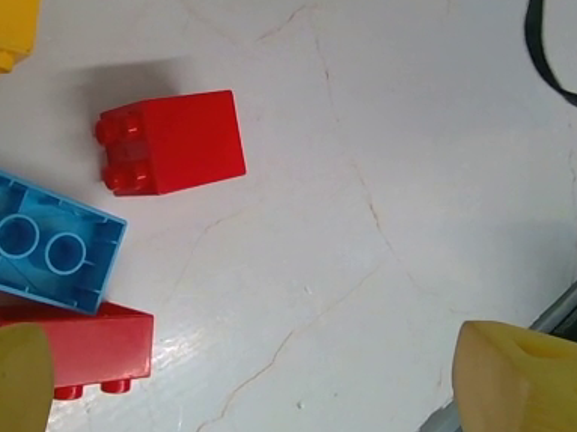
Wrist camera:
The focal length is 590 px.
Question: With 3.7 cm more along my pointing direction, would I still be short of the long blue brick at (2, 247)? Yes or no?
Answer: yes

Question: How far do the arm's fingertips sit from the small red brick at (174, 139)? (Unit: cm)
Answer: 11

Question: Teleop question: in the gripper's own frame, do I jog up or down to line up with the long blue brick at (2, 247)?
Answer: down

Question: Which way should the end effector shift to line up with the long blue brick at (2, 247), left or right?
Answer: left

